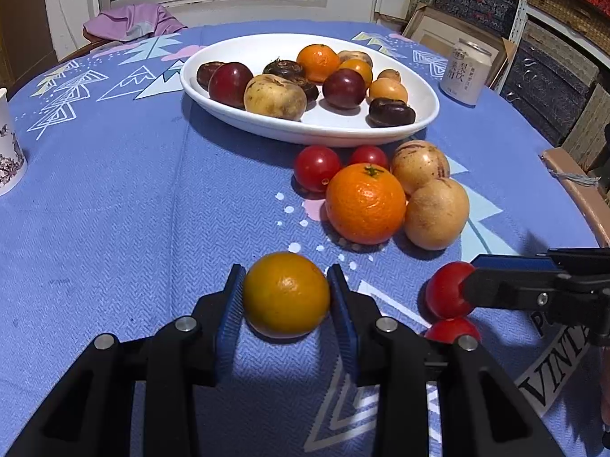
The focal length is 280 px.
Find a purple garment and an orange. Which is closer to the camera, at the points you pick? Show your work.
Purple garment: at (133, 21), depth ≈ 72.8 cm
Orange: at (365, 203), depth ≈ 13.2 cm
Compare the depths: 13.2 < 72.8
Answer: orange
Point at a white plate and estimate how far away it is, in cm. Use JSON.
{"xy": [330, 128], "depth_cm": 16.4}
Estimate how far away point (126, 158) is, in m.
0.190
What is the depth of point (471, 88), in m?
0.297
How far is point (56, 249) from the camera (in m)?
0.130
